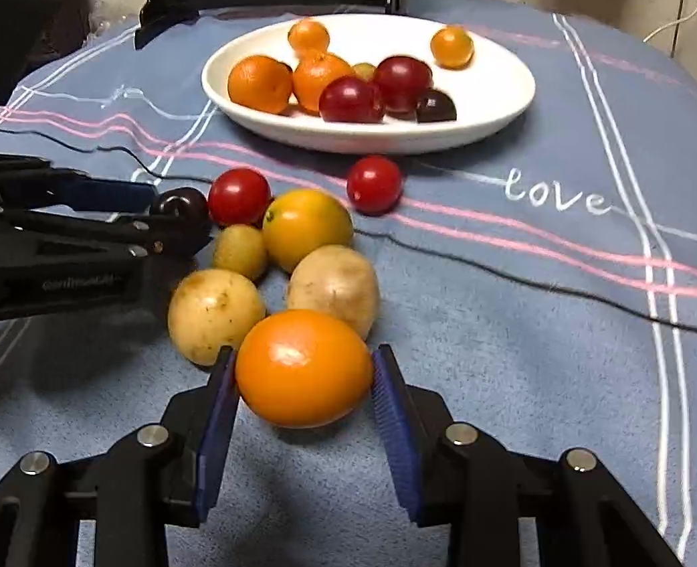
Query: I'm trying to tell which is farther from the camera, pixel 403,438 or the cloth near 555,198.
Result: That would be the cloth near 555,198.
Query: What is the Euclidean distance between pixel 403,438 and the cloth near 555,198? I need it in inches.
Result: They're about 7.4 inches apart.
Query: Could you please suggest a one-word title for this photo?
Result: Fruit
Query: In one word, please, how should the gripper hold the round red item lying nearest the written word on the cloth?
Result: Gently
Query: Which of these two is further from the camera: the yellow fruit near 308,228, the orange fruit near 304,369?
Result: Looks like the yellow fruit.
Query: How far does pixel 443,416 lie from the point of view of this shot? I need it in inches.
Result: That's 3.5 inches.
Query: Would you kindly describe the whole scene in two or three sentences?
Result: A black gripper with blue-lined jaws holds a shiny orange fruit above a blue cloth, while another dark gripper reaches in from the left. Several small round items in red, yellow, tan and greenish tones rest on the cloth nearby. Behind them, a white oval plate holds more orange, dark red and nearly black pieces, and the cloth has pink and white lines with the word "love" on it.
